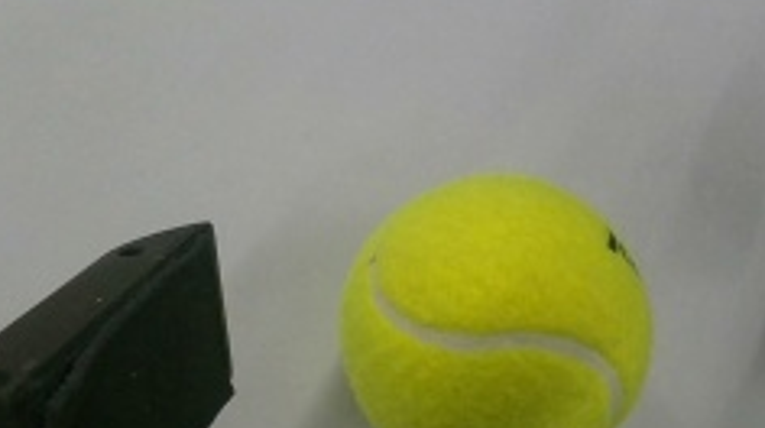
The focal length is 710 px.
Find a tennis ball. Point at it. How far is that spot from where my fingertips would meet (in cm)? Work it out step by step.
Where the fingertips would meet: at (549, 252), depth: about 11.2 cm
Tennis ball: at (497, 325), depth: about 12.3 cm
Ahead = object depth - fingertip depth = 12.3 - 11.2 = 1.1 cm
Right of the fingertips: about -0.8 cm
Down from the fingertips: about 1.3 cm
Straight-line distance = sqrt(ahead^2 + right^2 + down^2) = sqrt(1.1^2 + (-0.8)^2 + 1.3^2) = 1.9 cm
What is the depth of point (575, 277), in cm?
12.8
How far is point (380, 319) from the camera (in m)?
0.132
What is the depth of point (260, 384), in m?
0.169
